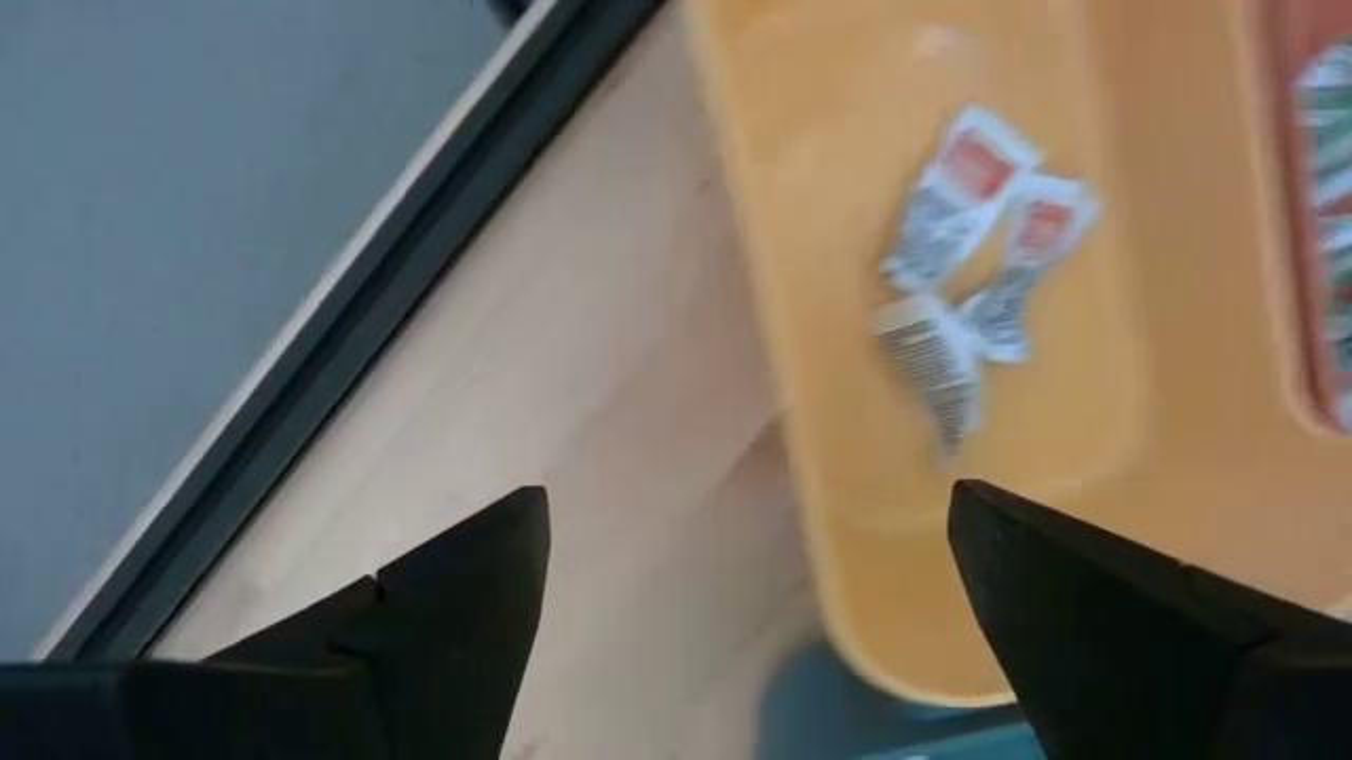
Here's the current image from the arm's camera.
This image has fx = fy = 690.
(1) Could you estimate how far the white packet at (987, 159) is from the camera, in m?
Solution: 0.217 m
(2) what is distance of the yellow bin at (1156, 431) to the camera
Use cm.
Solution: 22.2 cm
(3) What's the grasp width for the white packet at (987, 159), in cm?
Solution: 2.7 cm
